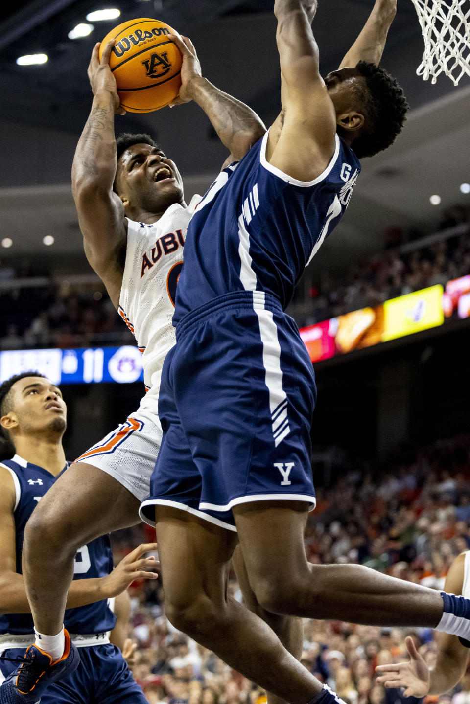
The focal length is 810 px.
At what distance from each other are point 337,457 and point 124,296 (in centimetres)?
1669

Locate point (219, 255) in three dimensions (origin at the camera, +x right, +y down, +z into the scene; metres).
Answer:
(-0.05, -0.32, 2.70)

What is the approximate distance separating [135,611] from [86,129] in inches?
432

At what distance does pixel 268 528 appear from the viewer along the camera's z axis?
238cm

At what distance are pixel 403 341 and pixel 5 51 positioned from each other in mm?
10372

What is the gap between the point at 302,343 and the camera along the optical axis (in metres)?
2.66

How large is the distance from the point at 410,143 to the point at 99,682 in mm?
14533

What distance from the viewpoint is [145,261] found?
11.2ft

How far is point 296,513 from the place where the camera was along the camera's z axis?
2.43m

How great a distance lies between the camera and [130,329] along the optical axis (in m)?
3.81

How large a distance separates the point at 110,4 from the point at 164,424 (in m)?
14.8

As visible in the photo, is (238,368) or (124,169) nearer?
(238,368)

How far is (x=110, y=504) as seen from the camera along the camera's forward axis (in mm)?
2998

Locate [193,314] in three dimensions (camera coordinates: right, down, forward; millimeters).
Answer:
(-138, -126, 2691)

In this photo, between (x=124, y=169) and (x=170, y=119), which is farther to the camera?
(x=170, y=119)

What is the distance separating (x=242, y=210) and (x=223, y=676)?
21.9 ft

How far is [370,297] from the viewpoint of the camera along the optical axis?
15383mm

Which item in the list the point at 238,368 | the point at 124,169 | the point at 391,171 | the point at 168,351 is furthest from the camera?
the point at 391,171

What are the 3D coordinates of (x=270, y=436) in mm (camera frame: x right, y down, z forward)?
(108, 256, 2449)

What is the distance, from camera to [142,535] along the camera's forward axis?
699 inches

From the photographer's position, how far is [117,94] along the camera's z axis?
3.52 meters

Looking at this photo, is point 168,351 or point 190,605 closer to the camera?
point 190,605

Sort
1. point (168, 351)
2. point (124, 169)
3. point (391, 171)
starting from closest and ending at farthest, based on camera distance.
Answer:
point (168, 351)
point (124, 169)
point (391, 171)
